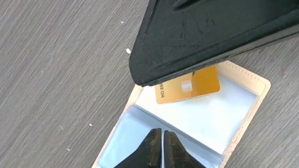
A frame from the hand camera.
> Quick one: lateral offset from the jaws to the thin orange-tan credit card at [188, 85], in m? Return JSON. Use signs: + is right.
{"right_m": 0.022}
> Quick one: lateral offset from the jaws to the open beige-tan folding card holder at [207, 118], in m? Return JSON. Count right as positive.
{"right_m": 0.038}
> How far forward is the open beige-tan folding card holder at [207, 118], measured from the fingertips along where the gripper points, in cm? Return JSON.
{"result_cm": 5.5}
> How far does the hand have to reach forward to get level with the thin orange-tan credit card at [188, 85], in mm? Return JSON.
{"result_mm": 74}
